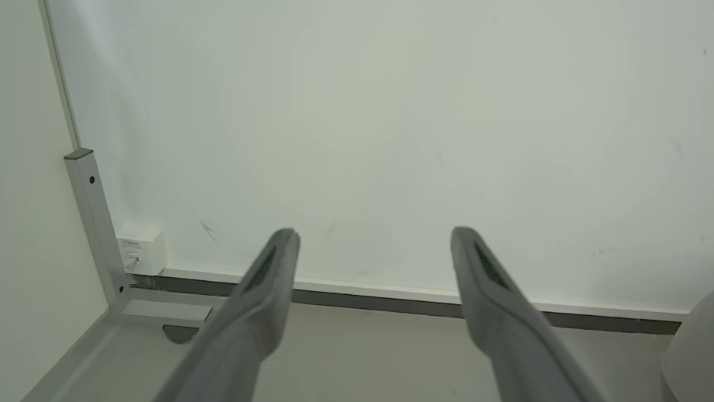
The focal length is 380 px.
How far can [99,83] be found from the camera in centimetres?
70.3

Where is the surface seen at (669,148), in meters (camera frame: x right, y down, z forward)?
(0.568, -0.096, 0.656)

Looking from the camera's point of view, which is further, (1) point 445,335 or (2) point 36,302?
(1) point 445,335

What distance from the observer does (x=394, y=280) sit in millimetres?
833

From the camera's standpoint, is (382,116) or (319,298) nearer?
(382,116)

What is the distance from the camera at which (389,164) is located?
719 millimetres

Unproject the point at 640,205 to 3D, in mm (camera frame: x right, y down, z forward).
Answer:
(552, 8, 707)

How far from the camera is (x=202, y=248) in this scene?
0.843 m

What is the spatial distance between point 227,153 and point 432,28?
43.5 centimetres

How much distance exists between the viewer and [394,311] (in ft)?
2.834

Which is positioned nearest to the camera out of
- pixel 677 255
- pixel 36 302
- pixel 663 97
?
pixel 36 302

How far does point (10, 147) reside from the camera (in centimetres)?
49.3

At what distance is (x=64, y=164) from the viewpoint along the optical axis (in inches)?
23.17

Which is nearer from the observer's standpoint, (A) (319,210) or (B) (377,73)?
(B) (377,73)

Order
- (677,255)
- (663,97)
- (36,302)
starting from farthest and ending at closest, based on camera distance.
1. (677,255)
2. (663,97)
3. (36,302)

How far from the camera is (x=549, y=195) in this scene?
2.351ft

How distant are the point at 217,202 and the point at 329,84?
339 millimetres

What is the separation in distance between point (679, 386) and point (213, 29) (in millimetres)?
957

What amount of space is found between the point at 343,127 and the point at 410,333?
45.7cm

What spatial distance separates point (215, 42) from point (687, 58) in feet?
2.585

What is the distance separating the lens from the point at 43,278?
561 millimetres

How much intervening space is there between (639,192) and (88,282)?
3.349 feet

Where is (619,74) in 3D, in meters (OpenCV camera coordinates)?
(0.441, -0.213, 0.613)
